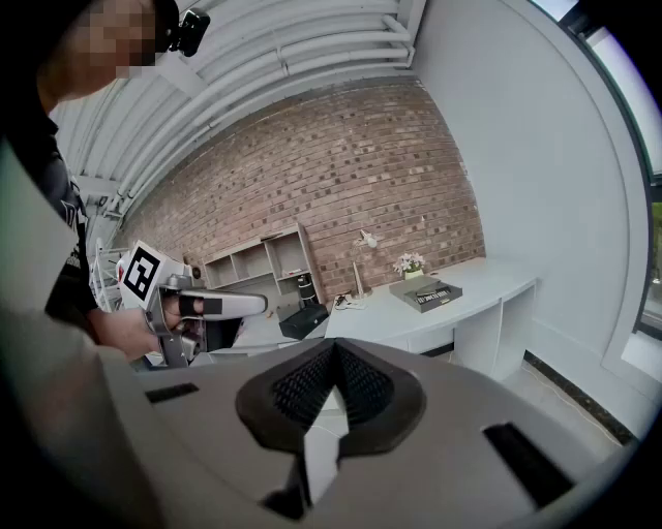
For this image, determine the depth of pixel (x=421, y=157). 959 mm.
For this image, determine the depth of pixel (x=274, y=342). 726 mm.
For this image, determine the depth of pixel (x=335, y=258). 1120 mm.
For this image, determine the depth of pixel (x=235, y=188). 1115 mm.
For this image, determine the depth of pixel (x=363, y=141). 983 mm.
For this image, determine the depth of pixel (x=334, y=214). 1078 mm.
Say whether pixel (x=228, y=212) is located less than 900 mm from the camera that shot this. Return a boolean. False
